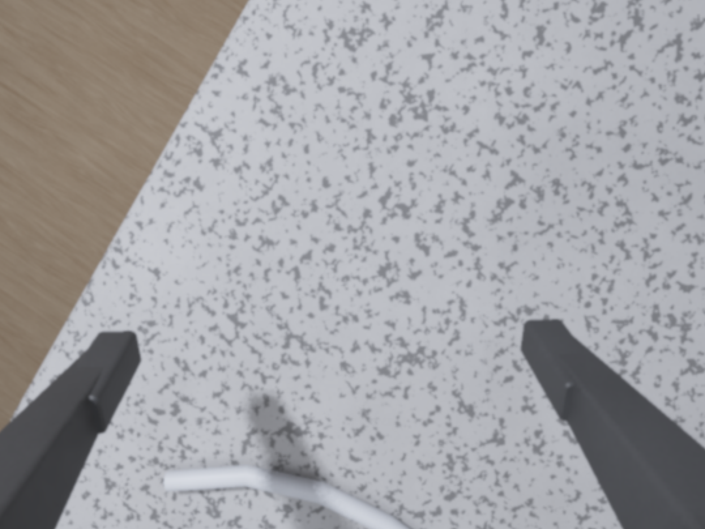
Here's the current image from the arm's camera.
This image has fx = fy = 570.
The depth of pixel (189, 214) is 17.7 centimetres.
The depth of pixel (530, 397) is 17.4 centimetres.
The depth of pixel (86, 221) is 97.7 centimetres.
